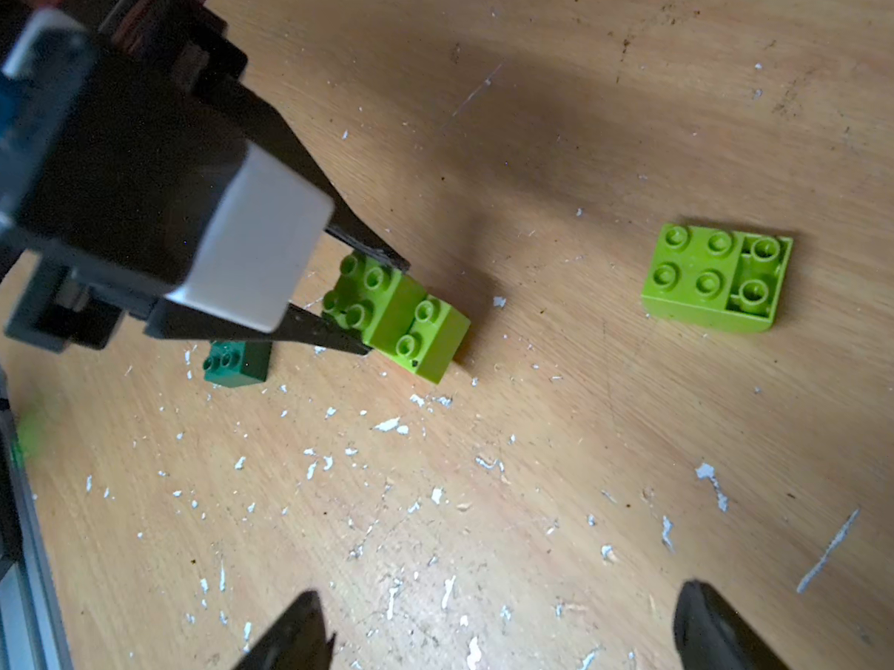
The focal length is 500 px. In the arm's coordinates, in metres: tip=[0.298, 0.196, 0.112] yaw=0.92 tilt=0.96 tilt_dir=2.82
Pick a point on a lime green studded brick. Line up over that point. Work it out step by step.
Lime green studded brick: pixel (716, 271)
Going straight down, the gripper lands at: (615, 594)
Gap right in the picture ~ 0.053 m
Gap up in the picture ~ 0.104 m
Picture right, in the arm's axes = (cos(yaw), sin(yaw)) = (cos(0.92), sin(0.92)) = (0.606, 0.796)
Picture up, in the arm's axes = (-sin(yaw), cos(yaw)) = (-0.796, 0.606)
Move = gap right * picture right + gap up * picture up = 0.053 * (0.606, 0.796) + 0.104 * (-0.796, 0.606) = (-0.051, 0.105) m
New position = tip + move = (0.298, 0.196) + (-0.051, 0.105) = (0.247, 0.301) m
Distance to move = sqrt((-0.051)**2 + 0.105**2) = 0.117 m
Lined up before the move (within 0.02 m)? 0.117 >= 0.02, so no
